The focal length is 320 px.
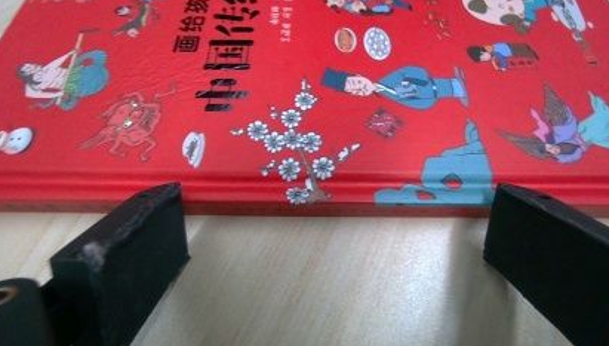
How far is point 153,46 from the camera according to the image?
0.114m

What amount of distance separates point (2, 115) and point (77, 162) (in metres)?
0.033

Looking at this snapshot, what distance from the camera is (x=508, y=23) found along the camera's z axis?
116 millimetres

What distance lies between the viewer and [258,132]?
0.096 meters

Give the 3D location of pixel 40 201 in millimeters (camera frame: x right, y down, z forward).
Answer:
(-74, 8, 90)

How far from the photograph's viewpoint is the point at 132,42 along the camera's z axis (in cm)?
11.5

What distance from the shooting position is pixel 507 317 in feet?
0.288

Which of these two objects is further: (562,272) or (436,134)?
(436,134)

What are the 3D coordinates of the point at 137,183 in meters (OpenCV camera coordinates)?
(-0.047, 0.003, 0.090)

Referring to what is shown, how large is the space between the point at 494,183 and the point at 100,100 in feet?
0.398

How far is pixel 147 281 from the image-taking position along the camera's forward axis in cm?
6.8

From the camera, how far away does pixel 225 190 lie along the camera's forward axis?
88mm

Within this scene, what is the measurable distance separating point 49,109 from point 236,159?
2.51 inches

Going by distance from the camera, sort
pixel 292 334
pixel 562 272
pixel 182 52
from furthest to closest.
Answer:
pixel 182 52, pixel 292 334, pixel 562 272

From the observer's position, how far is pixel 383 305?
9.0cm

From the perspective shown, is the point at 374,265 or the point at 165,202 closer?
the point at 165,202

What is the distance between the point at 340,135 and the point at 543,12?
0.321 ft

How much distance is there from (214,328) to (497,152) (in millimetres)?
94

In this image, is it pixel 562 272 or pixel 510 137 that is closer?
pixel 562 272

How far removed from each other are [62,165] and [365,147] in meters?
0.087

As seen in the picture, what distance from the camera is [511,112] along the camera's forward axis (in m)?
0.097

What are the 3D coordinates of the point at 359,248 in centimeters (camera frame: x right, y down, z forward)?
(1.6, 2.3, 9.6)

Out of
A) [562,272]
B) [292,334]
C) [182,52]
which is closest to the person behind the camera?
[562,272]
